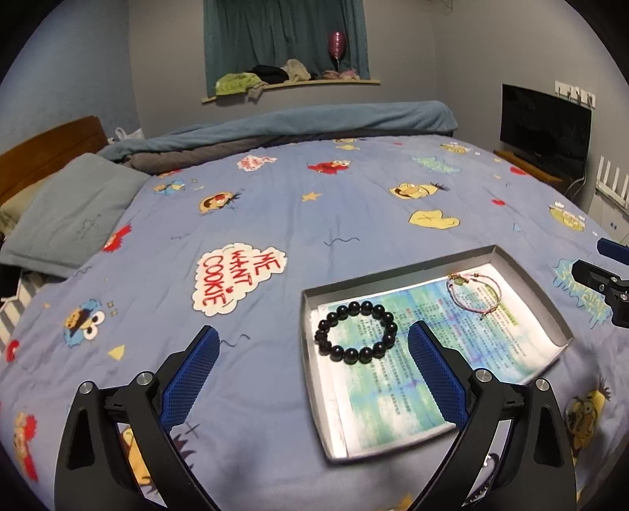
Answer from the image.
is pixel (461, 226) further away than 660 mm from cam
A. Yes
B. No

B. No

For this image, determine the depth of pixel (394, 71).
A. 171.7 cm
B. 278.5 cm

A. 171.7 cm

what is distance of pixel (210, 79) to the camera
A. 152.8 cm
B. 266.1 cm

A. 152.8 cm

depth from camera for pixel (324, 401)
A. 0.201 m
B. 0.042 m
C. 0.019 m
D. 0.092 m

A. 0.201 m

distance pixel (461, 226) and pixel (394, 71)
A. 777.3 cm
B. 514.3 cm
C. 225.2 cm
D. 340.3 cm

C. 225.2 cm

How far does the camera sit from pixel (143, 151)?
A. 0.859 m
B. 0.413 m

A. 0.859 m

